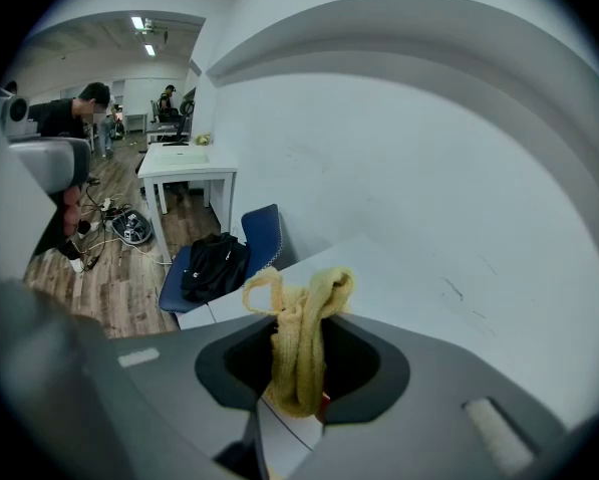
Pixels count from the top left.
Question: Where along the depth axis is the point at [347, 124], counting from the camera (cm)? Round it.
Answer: approx. 36 centimeters

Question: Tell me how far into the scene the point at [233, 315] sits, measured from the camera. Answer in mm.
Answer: approx. 113 millimeters

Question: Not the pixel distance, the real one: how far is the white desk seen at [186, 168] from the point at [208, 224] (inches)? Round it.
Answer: approx. 33 inches

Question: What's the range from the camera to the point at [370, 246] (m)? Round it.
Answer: approx. 0.26 meters

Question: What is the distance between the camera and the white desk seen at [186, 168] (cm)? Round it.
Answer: approx. 72 centimeters

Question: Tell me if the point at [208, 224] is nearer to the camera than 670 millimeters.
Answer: no

